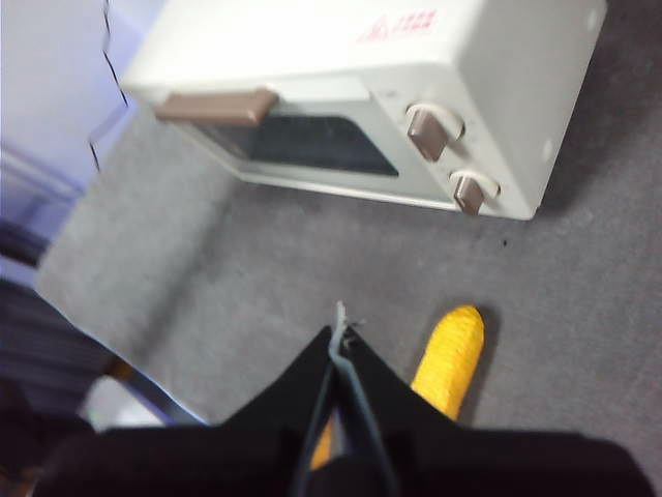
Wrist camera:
up-down alignment to the corn located at 449,361, tool frame: 12.7 cm down.
the corn located at 449,361 offset from the jaw tips along pointing direction: 16.9 cm.
the corn located at 449,361 horizontal offset from tool tip: 8.0 cm right.
